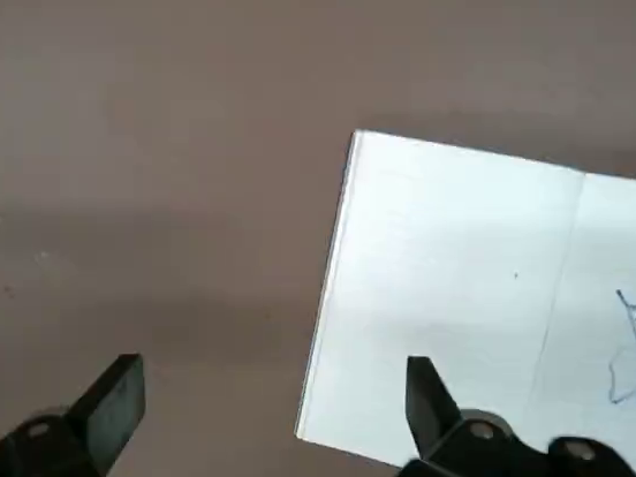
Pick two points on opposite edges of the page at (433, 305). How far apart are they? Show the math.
Physical size ≈ 14.6 cm
Endpoints: (325, 283), (545, 329)
Apparent size = √((545 − 325)² + (329 − 283)²) = 225 px
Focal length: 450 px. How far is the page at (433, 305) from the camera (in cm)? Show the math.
Distance = focal length × physical size / apparent size = 450 × 14.6 / 225 = 29.2 cm
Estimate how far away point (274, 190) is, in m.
0.295
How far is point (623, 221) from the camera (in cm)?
27.8
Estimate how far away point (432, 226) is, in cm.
28.7
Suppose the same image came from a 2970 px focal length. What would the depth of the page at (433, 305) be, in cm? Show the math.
Distance = focal length × physical size / apparent size = 2970 × 14.6 / 225 = 192.7 cm
